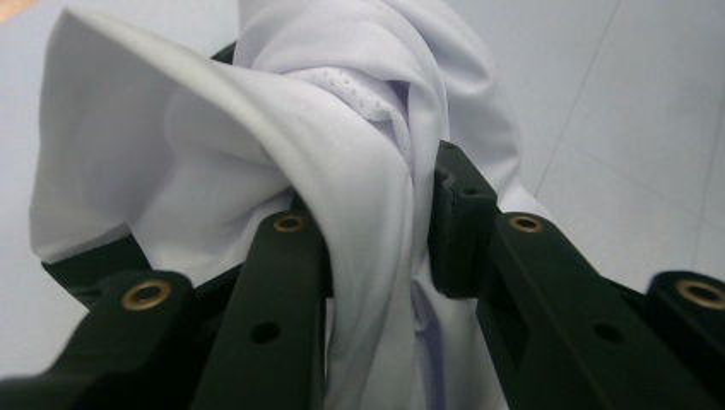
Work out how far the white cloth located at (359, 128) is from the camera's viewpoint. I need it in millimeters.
About 89 millimeters
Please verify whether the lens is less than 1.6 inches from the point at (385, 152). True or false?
False
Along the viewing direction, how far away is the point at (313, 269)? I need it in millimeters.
About 69 millimeters
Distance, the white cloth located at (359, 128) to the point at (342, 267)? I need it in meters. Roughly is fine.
About 0.03 meters
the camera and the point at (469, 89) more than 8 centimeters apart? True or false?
True
